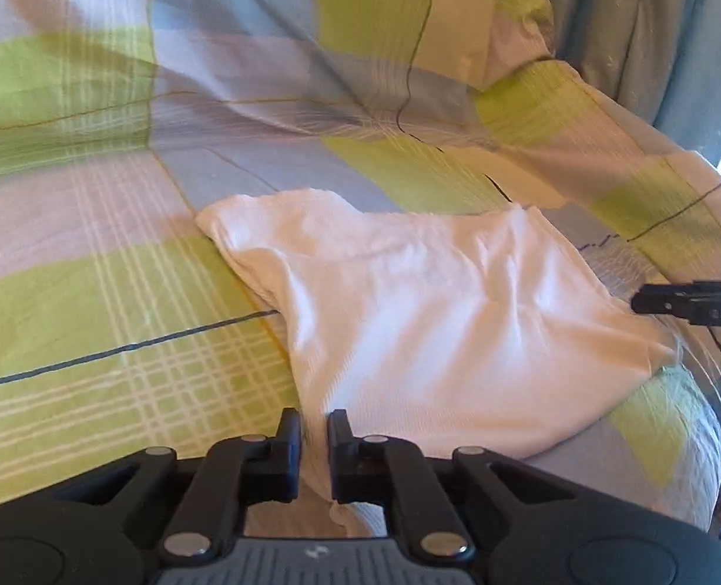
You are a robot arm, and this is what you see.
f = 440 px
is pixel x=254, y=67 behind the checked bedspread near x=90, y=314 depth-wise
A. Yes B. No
A
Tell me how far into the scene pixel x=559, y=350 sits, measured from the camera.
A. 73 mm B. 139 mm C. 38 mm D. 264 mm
D
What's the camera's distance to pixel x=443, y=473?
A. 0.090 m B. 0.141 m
A
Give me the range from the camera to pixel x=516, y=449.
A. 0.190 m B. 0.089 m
A
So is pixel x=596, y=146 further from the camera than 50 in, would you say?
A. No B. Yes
A
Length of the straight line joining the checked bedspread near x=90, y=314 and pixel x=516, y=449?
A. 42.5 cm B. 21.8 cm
B
